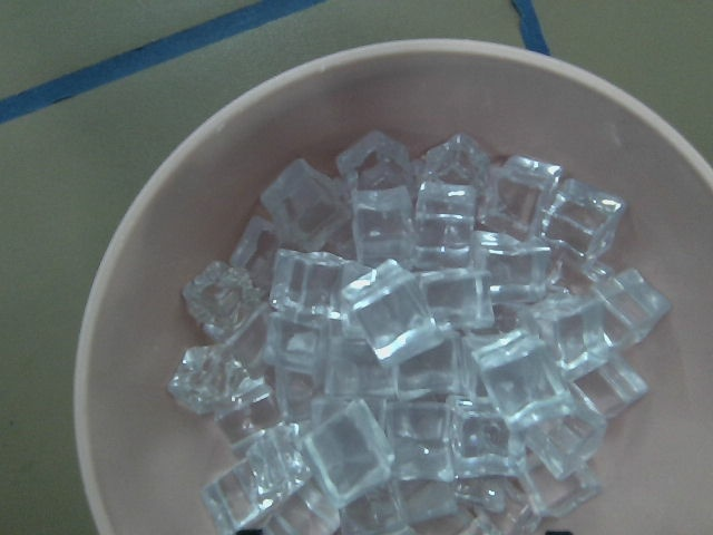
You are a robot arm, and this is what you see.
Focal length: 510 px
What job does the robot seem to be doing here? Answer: Probably picking up or scooping clear cubes
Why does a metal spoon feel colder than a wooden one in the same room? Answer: Metal conducts heat away from your hand faster than wood does, so it feels colder even at the same temperature.
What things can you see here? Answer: I can see a pale pink bowl holding many clear cubes, on a greenish-grey surface marked with blue tape.
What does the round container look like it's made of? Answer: It looks like it's made of smooth plastic.
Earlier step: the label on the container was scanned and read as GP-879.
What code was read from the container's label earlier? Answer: GP-879
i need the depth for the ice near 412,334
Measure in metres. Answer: 0.151
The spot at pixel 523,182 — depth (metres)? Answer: 0.186
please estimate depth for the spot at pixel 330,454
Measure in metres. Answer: 0.179
